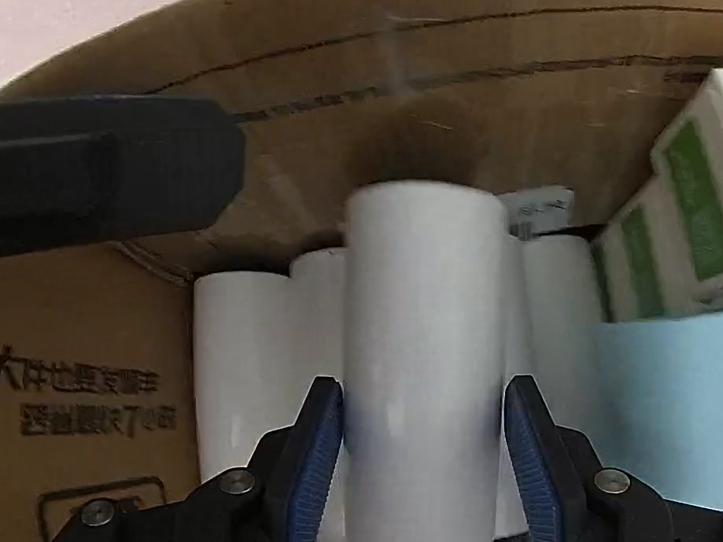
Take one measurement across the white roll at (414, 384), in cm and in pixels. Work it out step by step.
Real size: about 3.7 cm
Edges: (344, 383), (502, 387)
Size in the image = sqrt((502 - 344)^2 + (387 - 383)^2) = 158 px
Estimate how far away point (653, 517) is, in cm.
6.2
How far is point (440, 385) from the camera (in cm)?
10.3
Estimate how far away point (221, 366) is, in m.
0.176
